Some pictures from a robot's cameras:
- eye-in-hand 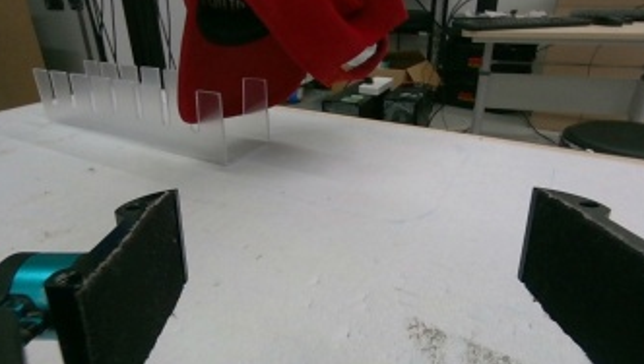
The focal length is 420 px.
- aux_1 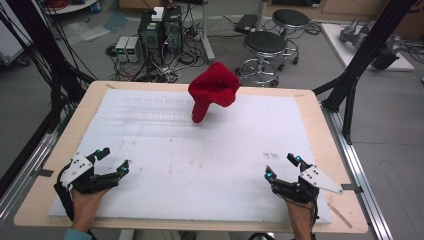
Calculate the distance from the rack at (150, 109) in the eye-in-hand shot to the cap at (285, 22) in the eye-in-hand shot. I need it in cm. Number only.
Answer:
18.0
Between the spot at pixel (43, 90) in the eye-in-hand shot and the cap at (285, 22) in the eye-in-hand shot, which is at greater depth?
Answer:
spot at pixel (43, 90) in the eye-in-hand shot
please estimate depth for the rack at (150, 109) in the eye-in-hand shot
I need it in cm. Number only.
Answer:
40.7
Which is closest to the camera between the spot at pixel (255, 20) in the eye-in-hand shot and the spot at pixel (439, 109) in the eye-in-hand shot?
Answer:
spot at pixel (255, 20) in the eye-in-hand shot
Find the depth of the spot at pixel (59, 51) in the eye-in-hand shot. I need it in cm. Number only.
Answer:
210.3
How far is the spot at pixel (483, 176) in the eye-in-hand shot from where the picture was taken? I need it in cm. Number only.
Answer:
35.5
